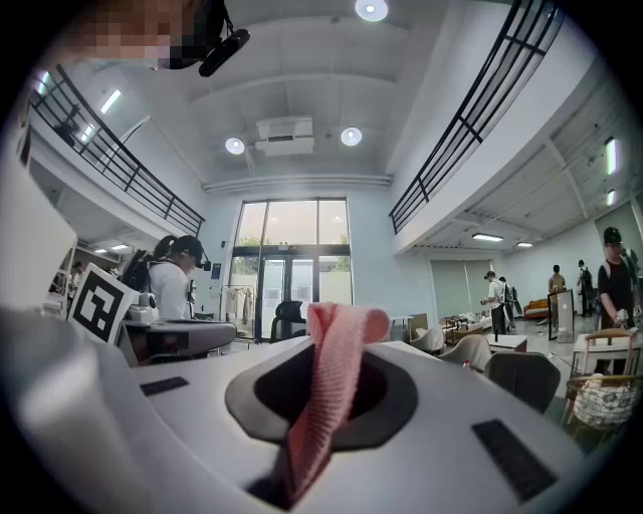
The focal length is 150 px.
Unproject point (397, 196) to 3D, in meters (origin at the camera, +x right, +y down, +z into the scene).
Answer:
(2.120, -1.923, 4.006)

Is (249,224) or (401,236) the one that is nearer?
(401,236)

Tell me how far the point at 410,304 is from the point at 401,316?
1.935 ft

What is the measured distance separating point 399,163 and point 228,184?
5208mm

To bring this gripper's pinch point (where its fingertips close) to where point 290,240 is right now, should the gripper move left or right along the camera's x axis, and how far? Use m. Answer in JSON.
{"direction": "left", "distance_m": 1.004}

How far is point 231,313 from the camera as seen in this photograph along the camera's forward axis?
11.738 ft

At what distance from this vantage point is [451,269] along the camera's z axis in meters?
4.073

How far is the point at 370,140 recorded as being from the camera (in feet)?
12.552

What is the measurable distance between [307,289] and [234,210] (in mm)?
3425

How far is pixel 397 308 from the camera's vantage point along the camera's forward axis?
369.2 cm

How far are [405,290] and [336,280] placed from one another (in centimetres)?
192.5

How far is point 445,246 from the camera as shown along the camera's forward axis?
402.6 cm

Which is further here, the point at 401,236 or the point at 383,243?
the point at 383,243

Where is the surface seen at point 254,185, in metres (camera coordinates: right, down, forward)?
(-2.190, -2.394, 4.204)

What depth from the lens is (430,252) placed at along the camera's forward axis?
13.579 ft

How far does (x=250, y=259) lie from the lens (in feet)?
13.778

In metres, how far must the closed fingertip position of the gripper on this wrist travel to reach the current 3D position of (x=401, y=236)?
4.006

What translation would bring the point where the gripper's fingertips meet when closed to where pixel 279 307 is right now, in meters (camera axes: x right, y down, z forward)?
(-0.402, 0.364, 1.212)

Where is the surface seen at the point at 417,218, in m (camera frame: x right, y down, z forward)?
(1.938, -0.913, 2.838)

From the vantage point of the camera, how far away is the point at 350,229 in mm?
4287

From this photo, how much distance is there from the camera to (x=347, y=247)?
14.235 feet

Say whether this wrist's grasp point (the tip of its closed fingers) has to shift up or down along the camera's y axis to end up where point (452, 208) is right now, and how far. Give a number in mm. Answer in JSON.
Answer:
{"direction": "up", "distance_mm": 895}

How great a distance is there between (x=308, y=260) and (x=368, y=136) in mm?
4179

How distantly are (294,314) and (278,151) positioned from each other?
4440 millimetres

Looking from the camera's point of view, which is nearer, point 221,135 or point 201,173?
point 221,135
